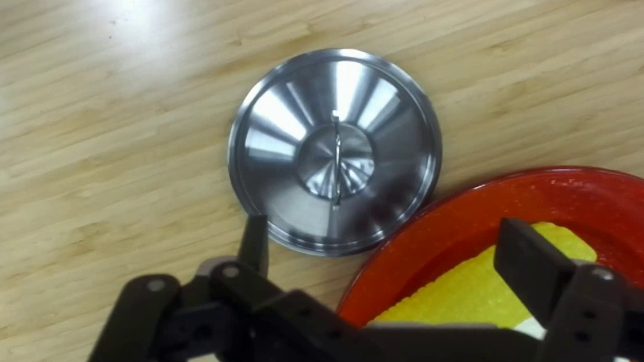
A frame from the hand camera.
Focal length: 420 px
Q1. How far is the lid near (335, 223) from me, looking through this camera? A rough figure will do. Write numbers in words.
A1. two hundred sixty-two millimetres

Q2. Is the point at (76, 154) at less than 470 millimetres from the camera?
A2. yep

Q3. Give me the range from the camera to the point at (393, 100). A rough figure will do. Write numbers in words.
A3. two hundred thirty-nine millimetres

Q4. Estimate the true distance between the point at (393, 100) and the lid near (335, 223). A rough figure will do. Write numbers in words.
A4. eighty-two millimetres

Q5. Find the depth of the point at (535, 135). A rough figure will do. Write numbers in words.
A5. two hundred sixty millimetres

